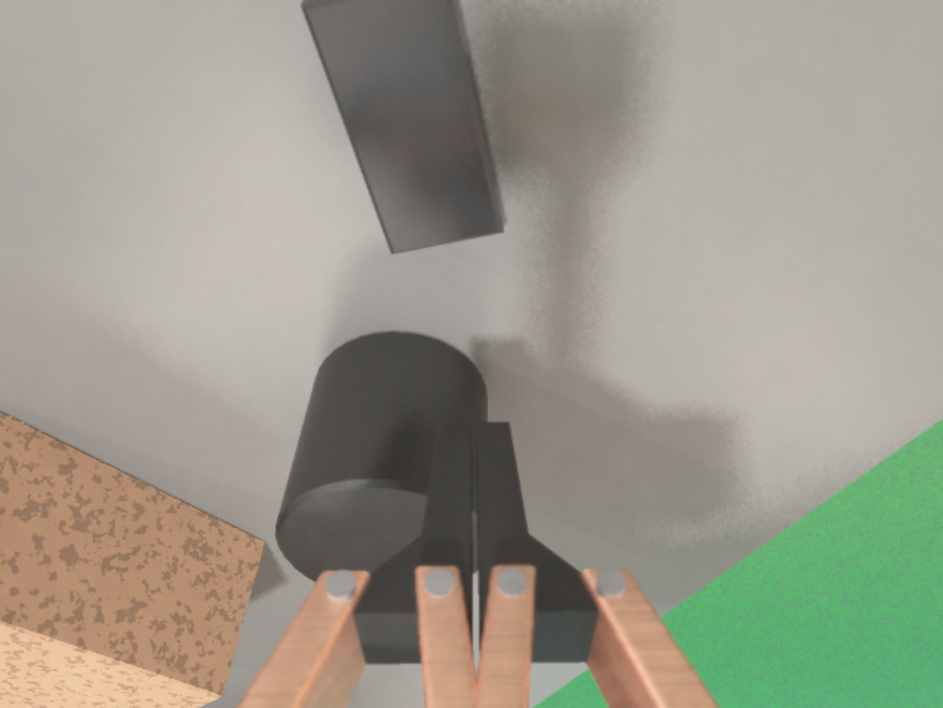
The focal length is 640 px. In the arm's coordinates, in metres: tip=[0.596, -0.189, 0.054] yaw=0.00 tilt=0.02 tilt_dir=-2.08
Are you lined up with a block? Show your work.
Block: at (411, 115)
Where the gripper would land: (474, 293)
Offset right in the picture ≈ -0.012 m
Offset up in the picture ≈ 0.054 m
Picture right, in the arm's axes = (cos(yaw), sin(yaw)) = (cos(0.00), sin(0.00)) = (1.000, 0.000)
Picture up, in the arm's axes = (-sin(yaw), cos(yaw)) = (0.000, 1.000)
Move = offset right * picture right + offset up * picture up = -0.012 * (1.000, 0.000) + 0.054 * (0.000, 1.000) = (-0.012, 0.054) m
Goal = tip + move = (0.596, -0.189) + (-0.012, 0.054) = (0.584, -0.135) m
Length of the move = sqrt((-0.012)^2 + 0.054^2) = 0.055 m
Lined up (within 0.02 m)? 0.055 >= 0.02, so no
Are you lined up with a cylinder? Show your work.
Cylinder: at (374, 450)
Where the gripper would land: (474, 293)
Offset right in the picture ≈ -0.024 m
Offset up in the picture ≈ -0.012 m
Picture right, in the arm's axes = (cos(yaw), sin(yaw)) = (cos(0.00), sin(0.00)) = (1.000, 0.000)
Picture up, in the arm's axes = (-sin(yaw), cos(yaw)) = (0.000, 1.000)
Move = offset right * picture right + offset up * picture up = -0.024 * (1.000, 0.000) + (-0.012) * (0.000, 1.000) = (-0.024, -0.012) m
Goal = tip + move = (0.596, -0.189) + (-0.024, -0.012) = (0.572, -0.201) m
Length of the move = sqrt((-0.024)^2 + (-0.012)^2) = 0.027 m
Lined up (within 0.02 m)? 0.027 >= 0.02, so no
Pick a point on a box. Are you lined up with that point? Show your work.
Box: at (111, 584)
Where the gripper would land: (474, 293)
Offset right in the picture ≈ -0.116 m
Offset up in the picture ≈ -0.085 m
Picture right, in the arm's axes = (cos(yaw), sin(yaw)) = (cos(0.00), sin(0.00)) = (1.000, 0.000)
Picture up, in the arm's axes = (-sin(yaw), cos(yaw)) = (0.000, 1.000)
Move = offset right * picture right + offset up * picture up = -0.116 * (1.000, 0.000) + (-0.085) * (0.000, 1.000) = (-0.116, -0.085) m
Goal = tip + move = (0.596, -0.189) + (-0.116, -0.085) = (0.480, -0.274) m
Length of the move = sqrt((-0.116)^2 + (-0.085)^2) = 0.144 m
Lined up (within 0.02 m)? 0.144 >= 0.02, so no
